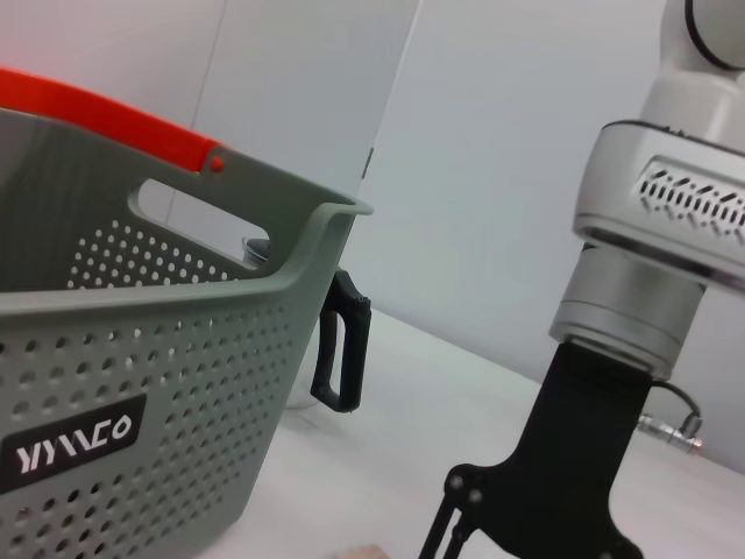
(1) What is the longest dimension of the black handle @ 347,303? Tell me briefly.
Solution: I'd say 10.3 cm.
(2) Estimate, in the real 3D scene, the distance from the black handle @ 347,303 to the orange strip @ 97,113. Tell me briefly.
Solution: About 21.5 cm apart.
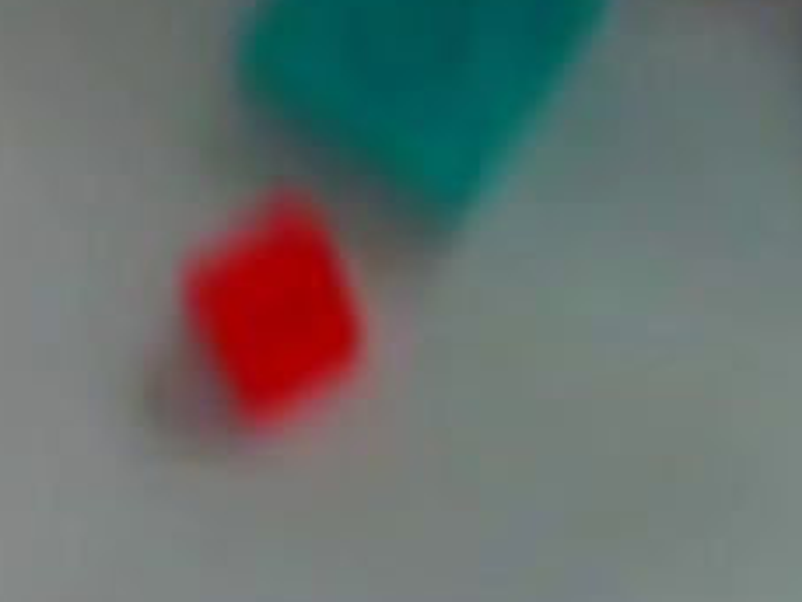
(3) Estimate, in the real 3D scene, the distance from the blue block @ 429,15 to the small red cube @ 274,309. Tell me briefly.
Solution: About 3.7 cm apart.
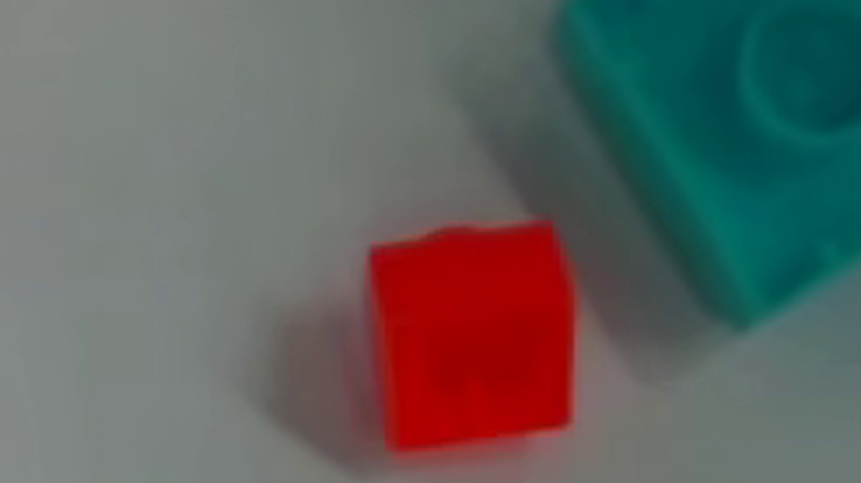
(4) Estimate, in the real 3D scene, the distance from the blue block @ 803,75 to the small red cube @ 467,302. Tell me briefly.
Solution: About 3.6 cm apart.
